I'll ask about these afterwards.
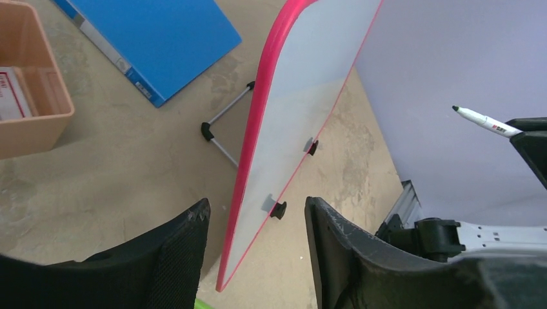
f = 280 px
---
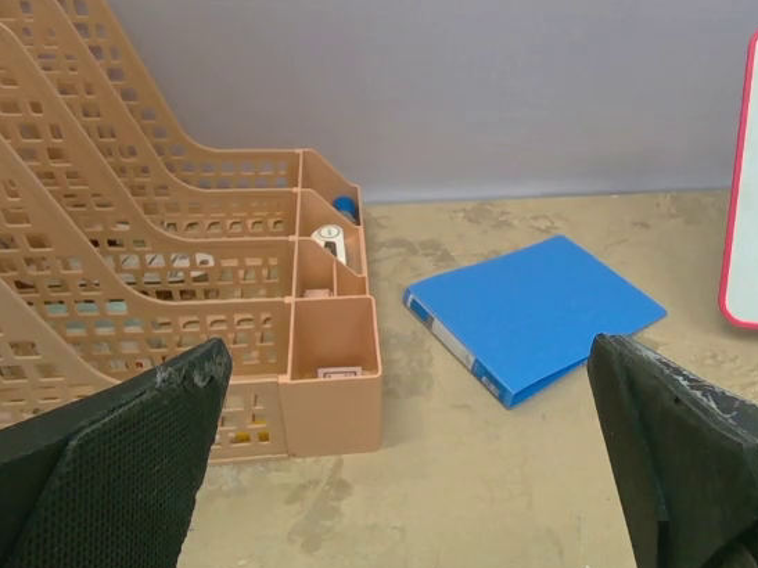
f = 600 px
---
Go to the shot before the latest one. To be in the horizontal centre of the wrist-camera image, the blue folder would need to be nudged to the right.
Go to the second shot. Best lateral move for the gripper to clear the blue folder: left.
